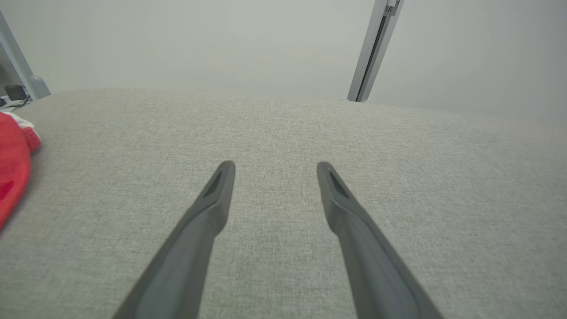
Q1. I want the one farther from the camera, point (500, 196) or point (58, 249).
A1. Point (500, 196).

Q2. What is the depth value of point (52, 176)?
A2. 17.8 centimeters.

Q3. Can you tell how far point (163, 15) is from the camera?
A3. 52.9 centimeters.

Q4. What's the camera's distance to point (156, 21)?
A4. 54.0 centimeters.

